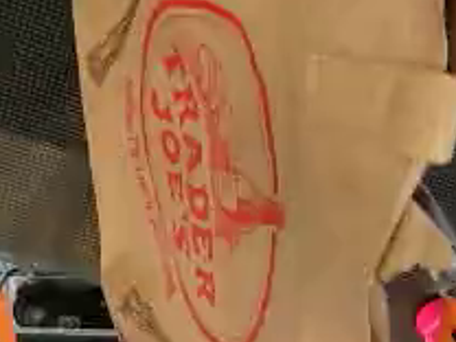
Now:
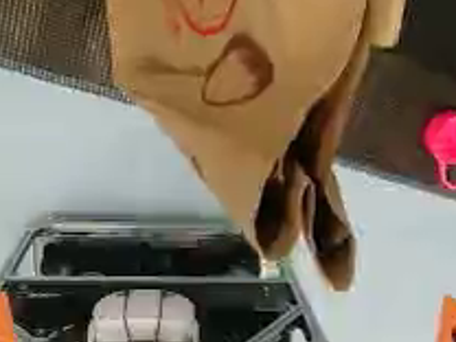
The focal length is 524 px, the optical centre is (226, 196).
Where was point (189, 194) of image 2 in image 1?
hidden
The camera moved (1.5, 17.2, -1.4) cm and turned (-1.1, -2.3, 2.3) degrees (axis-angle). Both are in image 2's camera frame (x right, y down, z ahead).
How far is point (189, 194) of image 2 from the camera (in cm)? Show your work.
Same point in image 1: hidden, so can't triangulate
Estimated depth ≈ 122.8 cm
